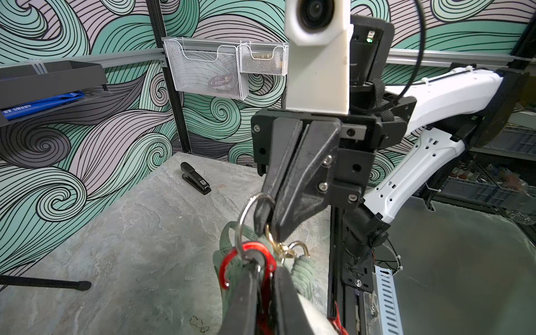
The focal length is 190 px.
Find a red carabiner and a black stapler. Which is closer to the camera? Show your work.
Red carabiner: at (268, 269), depth ≈ 8.8 cm
Black stapler: at (196, 180), depth ≈ 66.8 cm
Compare the depths: 8.8 < 66.8
Closer: red carabiner
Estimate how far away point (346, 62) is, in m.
0.126
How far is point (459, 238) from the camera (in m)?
0.555
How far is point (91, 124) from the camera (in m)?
0.556
